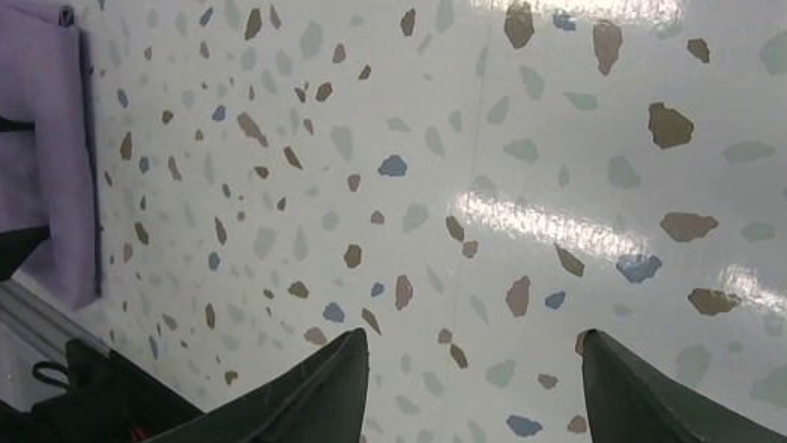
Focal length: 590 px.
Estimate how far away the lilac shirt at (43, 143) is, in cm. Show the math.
True span ~ 24.0 cm
Opposite edges: (43, 2), (43, 286)
Span in the image = 286 - 2 = 284 px
Distance from the camera = focal length * true span / span in the image = 590 * 24.0 / 284 = 49.9 cm
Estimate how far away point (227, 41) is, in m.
0.35
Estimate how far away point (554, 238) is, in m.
0.26
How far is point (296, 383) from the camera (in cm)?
10.5
